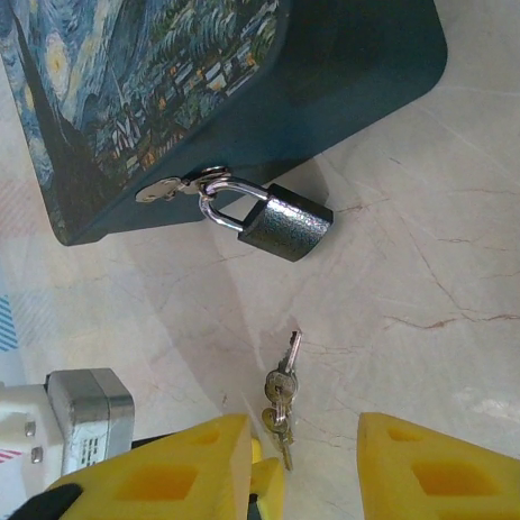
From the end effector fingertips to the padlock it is 9.8 cm.
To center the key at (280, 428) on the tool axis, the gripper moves 1.0 cm to the left and 10.6 cm down.
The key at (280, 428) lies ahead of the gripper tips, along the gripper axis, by 10.4 cm.
